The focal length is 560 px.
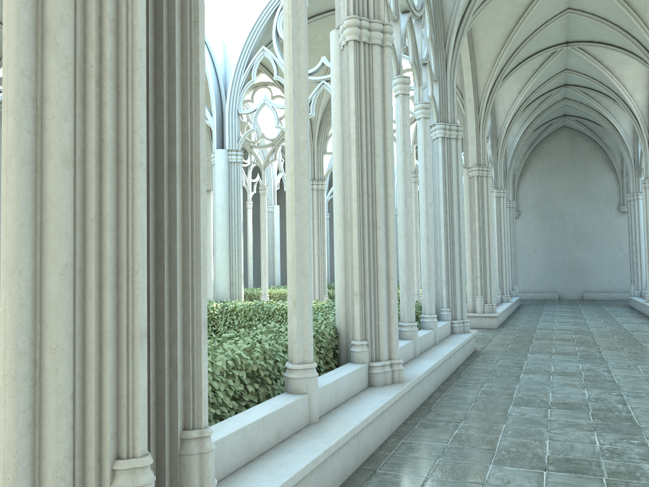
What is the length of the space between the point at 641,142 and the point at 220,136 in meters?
13.0

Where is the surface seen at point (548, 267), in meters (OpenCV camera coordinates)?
(10.16, 1.11, 25.48)

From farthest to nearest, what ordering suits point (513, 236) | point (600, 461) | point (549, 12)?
point (513, 236), point (549, 12), point (600, 461)

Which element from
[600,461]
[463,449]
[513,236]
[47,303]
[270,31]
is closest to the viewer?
[47,303]

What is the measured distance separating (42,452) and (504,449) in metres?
3.72

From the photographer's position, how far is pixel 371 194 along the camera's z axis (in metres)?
5.70

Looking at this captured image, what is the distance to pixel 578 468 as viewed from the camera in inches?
164

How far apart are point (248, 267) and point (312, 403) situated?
16.3 m

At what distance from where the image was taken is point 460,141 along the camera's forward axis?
10.1 m

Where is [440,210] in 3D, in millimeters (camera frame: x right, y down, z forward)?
(2041, -587, 9916)

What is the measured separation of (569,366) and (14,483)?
802 cm

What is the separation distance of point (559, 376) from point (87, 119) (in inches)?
285

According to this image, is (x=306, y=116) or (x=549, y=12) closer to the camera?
(x=306, y=116)

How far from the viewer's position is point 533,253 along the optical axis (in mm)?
25736

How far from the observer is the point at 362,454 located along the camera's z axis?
438cm

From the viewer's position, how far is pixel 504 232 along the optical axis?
18565 mm

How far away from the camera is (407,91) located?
747 centimetres

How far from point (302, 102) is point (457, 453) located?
3.07 meters

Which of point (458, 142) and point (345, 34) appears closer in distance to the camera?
point (345, 34)

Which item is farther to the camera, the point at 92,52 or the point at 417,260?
the point at 417,260

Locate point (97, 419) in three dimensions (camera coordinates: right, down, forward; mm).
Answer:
(-856, 664, 2123)

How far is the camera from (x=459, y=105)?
14.7 m

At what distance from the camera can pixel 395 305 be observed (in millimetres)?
5725
